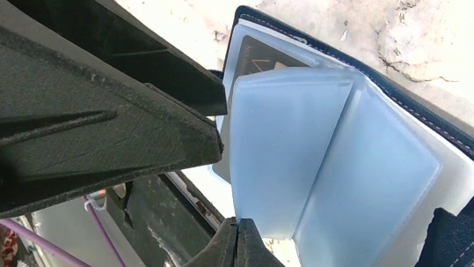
<question>left or right to line up w/ the card holder at (x=458, y=239)?</question>
<answer>right</answer>
<question>Compute the depth of the card holder at (x=458, y=239) in camera coordinates. (Unit: inches) Roughly is fine. Just the number.</question>
<answer>5</answer>
